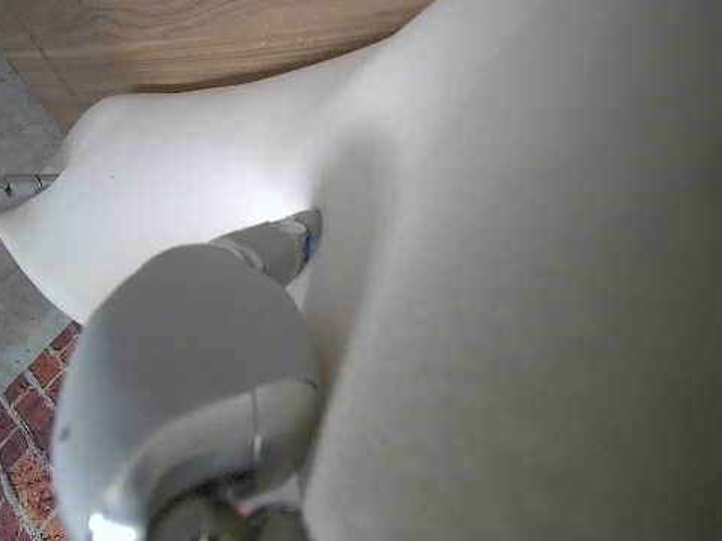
the spot at (104, 75) ↔ the spot at (384, 24) distance (cm):
54.4
farther target (the spot at (104, 75), the spot at (321, 32)):
spot at (104, 75)
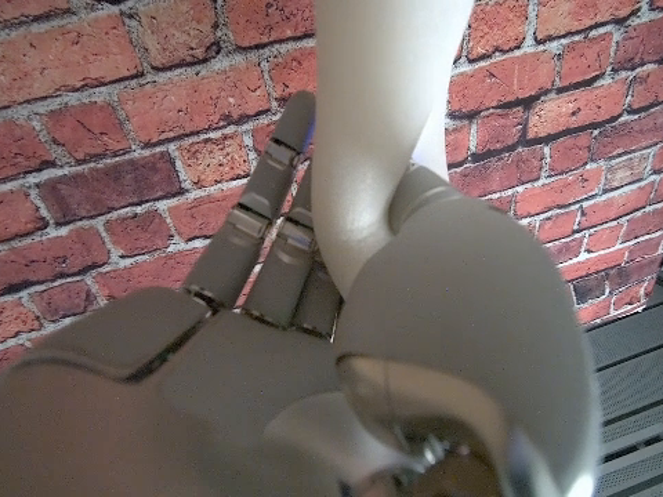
the spot at (539, 142) ↔ the spot at (224, 120) distance (cm):
51.5
farther target (the spot at (137, 207), the spot at (565, 123)):
spot at (565, 123)
